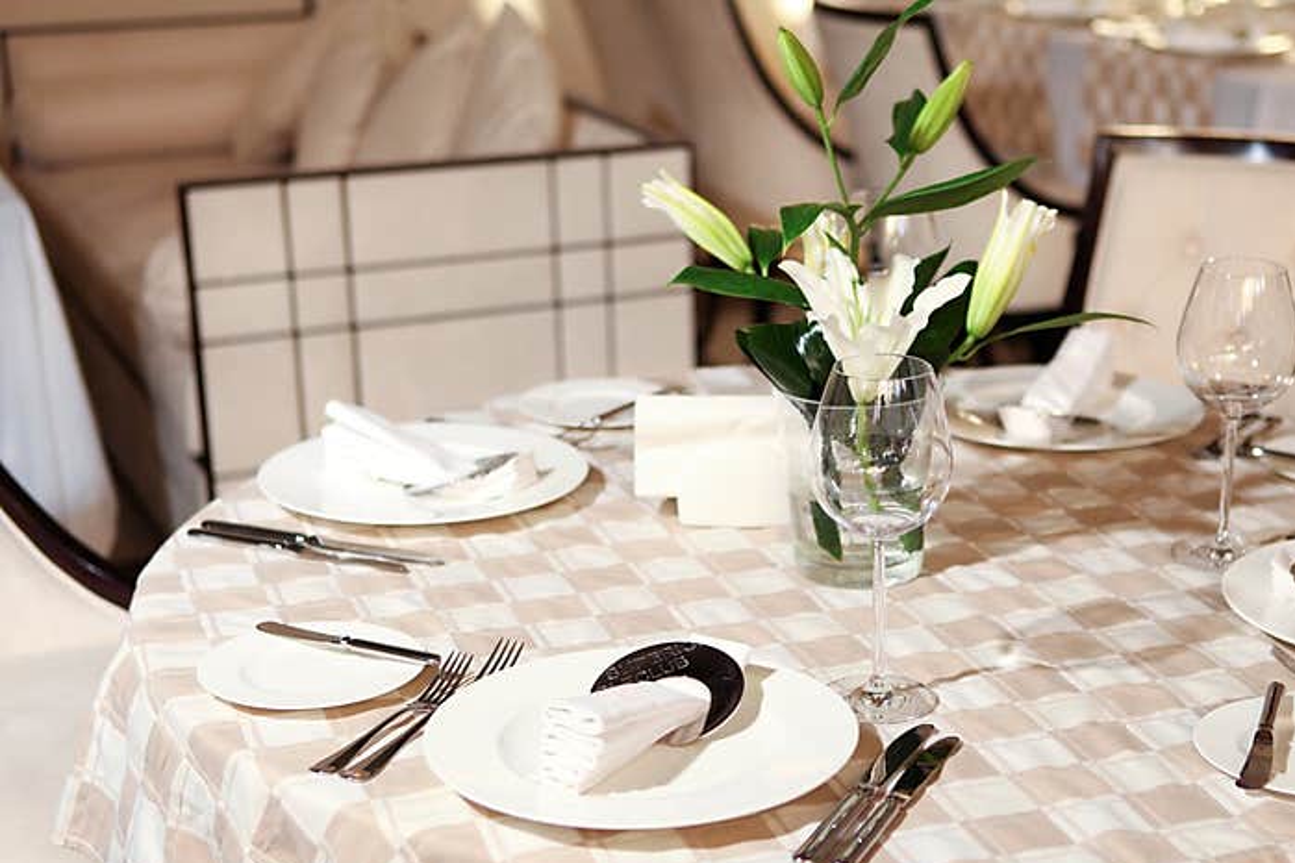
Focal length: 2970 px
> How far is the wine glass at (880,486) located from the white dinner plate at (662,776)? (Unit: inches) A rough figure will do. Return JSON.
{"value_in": 10}
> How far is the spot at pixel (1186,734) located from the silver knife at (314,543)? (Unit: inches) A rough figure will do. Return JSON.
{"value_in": 30}
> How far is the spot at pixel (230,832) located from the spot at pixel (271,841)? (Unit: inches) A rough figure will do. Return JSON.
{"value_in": 2}
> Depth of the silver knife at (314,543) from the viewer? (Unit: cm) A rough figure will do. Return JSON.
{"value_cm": 246}
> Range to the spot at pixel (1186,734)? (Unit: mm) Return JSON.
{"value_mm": 2133}
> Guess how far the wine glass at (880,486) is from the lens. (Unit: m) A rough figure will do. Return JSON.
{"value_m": 2.10}
